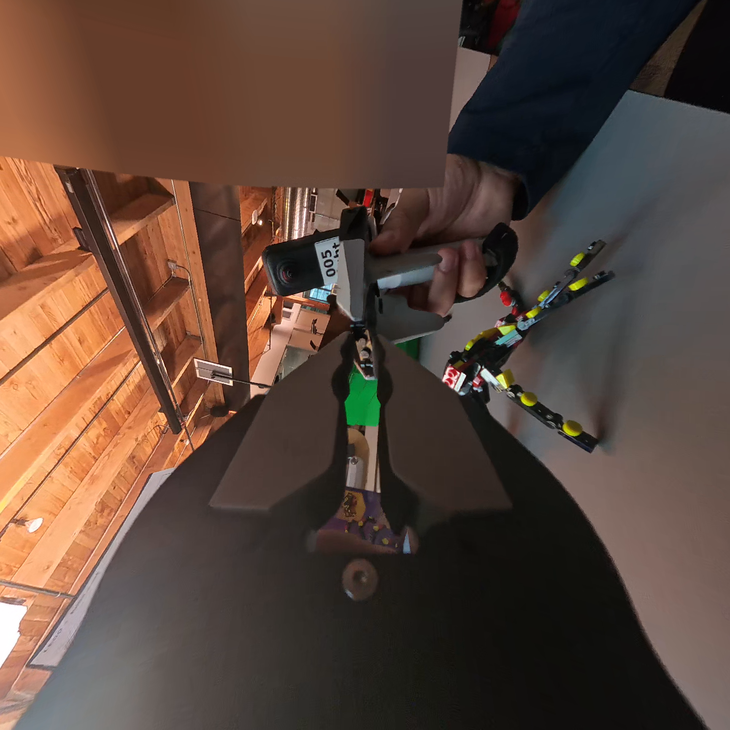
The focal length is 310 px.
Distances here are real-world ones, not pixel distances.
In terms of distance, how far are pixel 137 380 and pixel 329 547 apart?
5.357 metres

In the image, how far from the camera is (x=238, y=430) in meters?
0.082

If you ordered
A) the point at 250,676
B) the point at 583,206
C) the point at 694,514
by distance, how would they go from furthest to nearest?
1. the point at 583,206
2. the point at 694,514
3. the point at 250,676

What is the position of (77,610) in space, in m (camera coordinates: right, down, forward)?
(-0.429, 0.366, 0.457)

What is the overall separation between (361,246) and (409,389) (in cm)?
10.8

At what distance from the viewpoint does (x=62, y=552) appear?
3.241 metres

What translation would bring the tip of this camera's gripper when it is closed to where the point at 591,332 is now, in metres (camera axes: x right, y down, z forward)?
(0.130, -0.004, 0.023)

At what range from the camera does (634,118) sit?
7.03 inches

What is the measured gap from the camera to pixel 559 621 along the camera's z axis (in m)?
0.045

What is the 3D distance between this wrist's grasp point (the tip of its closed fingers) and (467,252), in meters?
0.112

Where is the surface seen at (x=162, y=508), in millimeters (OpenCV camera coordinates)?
(-42, 30, 64)

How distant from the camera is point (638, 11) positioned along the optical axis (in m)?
0.175

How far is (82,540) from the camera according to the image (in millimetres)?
3850

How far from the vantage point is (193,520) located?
0.062 m

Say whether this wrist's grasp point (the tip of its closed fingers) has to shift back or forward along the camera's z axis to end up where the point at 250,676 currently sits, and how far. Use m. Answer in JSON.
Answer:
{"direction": "back", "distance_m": 0.112}

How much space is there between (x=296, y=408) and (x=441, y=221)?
0.193 meters

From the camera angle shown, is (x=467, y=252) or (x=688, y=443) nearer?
(x=688, y=443)

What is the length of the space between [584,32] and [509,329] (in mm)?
184

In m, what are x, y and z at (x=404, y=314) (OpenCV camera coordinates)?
(0.027, -0.035, 0.211)

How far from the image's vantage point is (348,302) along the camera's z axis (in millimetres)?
151

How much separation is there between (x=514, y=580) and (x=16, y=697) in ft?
17.075

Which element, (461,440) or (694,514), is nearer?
(461,440)

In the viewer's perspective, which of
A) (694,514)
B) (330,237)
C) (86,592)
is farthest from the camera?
(86,592)

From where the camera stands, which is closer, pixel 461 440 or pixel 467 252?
pixel 461 440

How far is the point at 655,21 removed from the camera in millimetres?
176

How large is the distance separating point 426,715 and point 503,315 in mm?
276

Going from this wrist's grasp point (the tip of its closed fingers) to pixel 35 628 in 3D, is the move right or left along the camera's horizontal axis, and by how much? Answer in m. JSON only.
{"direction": "left", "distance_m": 3.360}
